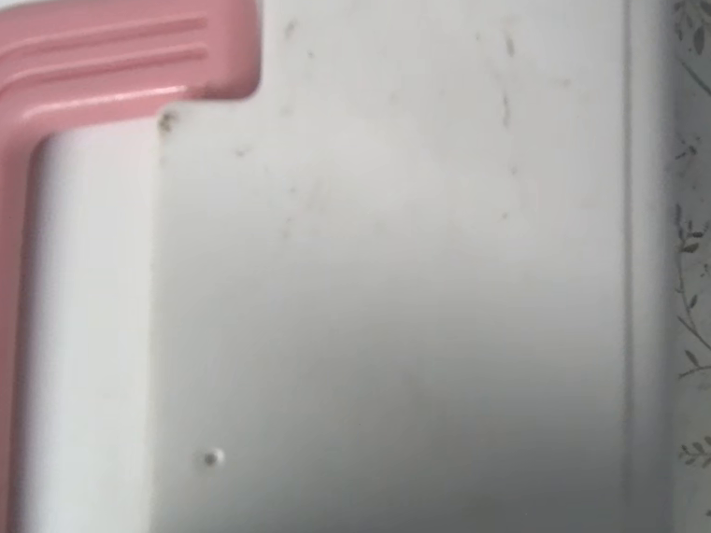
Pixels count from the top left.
How far does the point at (340, 501) lie from the point of view of this shot (cm)? Round it. Tell me briefly.
Close to 8 centimeters.
How far does the point at (29, 297) lie from the point of view of this shot (cm)? Round it. Tell me briefly.
Close to 10 centimeters.
How far does the point at (553, 433) lie from the point of view of this shot (cm)? Round it. Tell me briefly.
Close to 8 centimeters.
How far does the point at (579, 177) lie from the point of view of this shot (cm)? Round it. Tell me briefly.
Close to 8 centimeters.
How far does the point at (337, 441) lie from the point of view of this shot (cm)? Round it. Tell me briefly.
Close to 8 centimeters.
